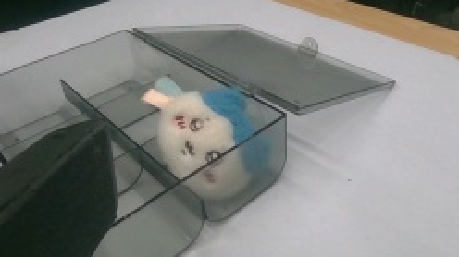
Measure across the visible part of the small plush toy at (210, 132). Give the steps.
True size ≈ 5.1 cm
Edge pixels: (160, 149), (249, 119)
Size in pixels = sqrt((249 - 160)^2 + (149 - 119)^2) = 94 px
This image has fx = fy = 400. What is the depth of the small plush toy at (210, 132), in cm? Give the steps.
Depth = focal length * true size / size in pixels = 400 * 5.1 / 94 = 21.7 cm
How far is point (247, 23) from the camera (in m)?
0.447
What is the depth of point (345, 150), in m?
0.261
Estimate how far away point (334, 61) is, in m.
0.352
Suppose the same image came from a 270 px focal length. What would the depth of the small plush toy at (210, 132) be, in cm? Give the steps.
Depth = focal length * true size / size in pixels = 270 * 5.1 / 94 = 14.6 cm
